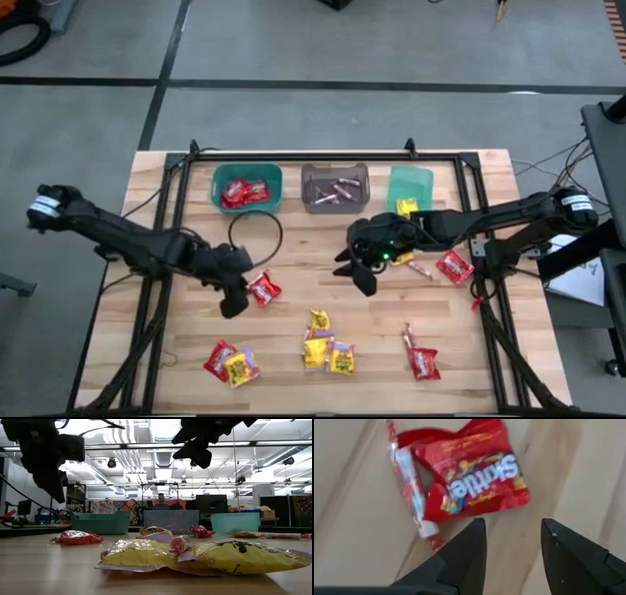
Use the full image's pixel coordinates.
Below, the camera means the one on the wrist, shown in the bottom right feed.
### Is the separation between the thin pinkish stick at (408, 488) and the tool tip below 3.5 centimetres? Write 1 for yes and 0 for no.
0

